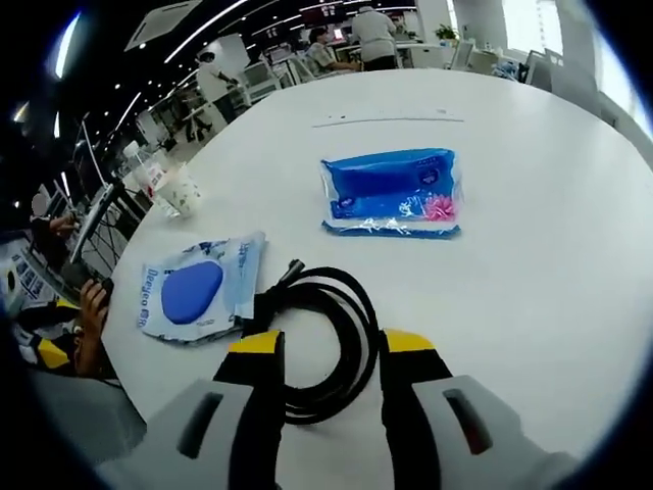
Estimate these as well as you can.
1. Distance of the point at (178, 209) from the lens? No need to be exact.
approx. 29 cm
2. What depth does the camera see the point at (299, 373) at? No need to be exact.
approx. 13 cm
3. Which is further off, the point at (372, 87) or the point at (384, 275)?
the point at (372, 87)
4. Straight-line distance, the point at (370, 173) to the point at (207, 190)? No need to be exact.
approx. 31 cm
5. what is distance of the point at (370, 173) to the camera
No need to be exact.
approx. 19 cm
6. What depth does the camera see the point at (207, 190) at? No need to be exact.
approx. 35 cm
